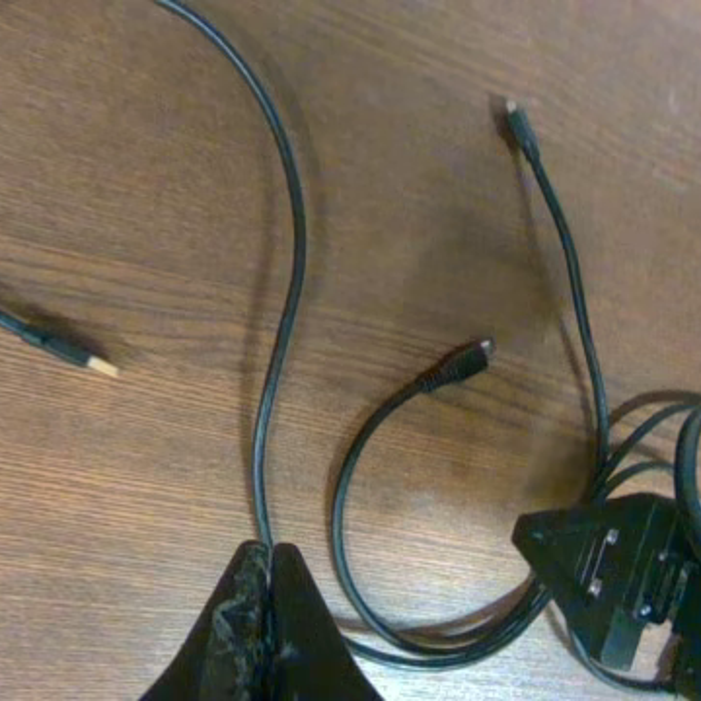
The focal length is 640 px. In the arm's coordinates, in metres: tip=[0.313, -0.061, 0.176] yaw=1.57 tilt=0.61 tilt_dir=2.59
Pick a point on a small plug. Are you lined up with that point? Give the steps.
Small plug: at (466, 361)
Where the gripper would land, going straight down: (127, 449)
Error right in the picture ≈ 0.169 m
Error up in the picture ≈ 0.041 m
Picture right, in the arm's axes = (cos(yaw), sin(yaw)) = (cos(1.57), sin(1.57)) = (0.001, 1.000)
Picture up, in the arm's axes = (-sin(yaw), cos(yaw)) = (-1.000, 0.001)
Move = error right * picture right + error up * picture up = 0.169 * (0.001, 1.000) + 0.041 * (-1.000, 0.001) = (-0.041, 0.169) m
Target = tip + move = (0.313, -0.061) + (-0.041, 0.169) = (0.272, 0.108) m
Length of the move = sqrt((-0.041)^2 + 0.169^2) = 0.174 m
Lined up (within 0.02 m)? 0.174 >= 0.02, so no
